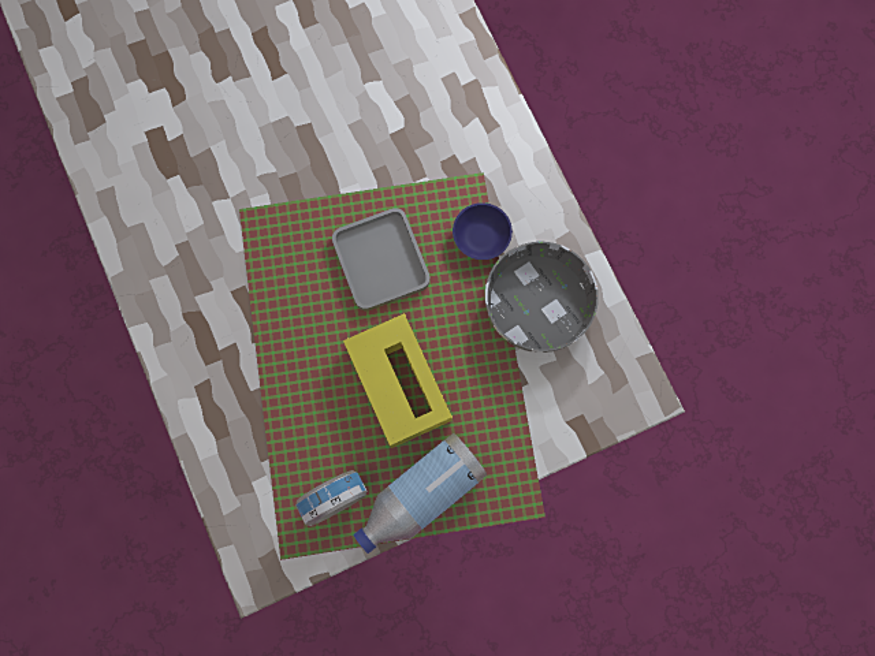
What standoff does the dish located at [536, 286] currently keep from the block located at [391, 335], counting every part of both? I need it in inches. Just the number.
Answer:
3.9
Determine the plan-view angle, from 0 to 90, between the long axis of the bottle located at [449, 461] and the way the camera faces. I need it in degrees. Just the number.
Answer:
52
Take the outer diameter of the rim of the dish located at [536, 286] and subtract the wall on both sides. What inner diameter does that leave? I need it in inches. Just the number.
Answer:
5.6
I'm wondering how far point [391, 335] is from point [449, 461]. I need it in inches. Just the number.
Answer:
7.1
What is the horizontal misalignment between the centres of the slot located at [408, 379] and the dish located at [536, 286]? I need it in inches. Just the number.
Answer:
8.0
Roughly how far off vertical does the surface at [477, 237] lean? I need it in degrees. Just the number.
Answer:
90
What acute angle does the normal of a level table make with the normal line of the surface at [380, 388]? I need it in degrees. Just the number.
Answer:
0
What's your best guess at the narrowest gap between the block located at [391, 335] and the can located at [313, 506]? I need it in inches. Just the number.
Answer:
2.0
